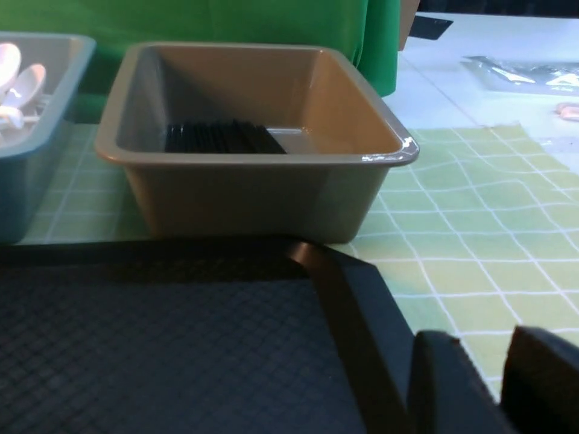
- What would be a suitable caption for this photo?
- Plastic bins and a black tray sit on a table with a pale green checked covering.
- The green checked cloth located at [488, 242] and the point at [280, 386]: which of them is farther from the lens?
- The green checked cloth located at [488, 242]
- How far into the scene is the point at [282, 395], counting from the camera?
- About 11.6 in
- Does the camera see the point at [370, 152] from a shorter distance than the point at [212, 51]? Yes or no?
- Yes
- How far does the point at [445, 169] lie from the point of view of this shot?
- About 21.9 in
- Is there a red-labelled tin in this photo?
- No, there is no red-labelled tin in view.
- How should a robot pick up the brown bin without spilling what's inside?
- It should grip the rim firmly and lift slowly, keeping the bin level.
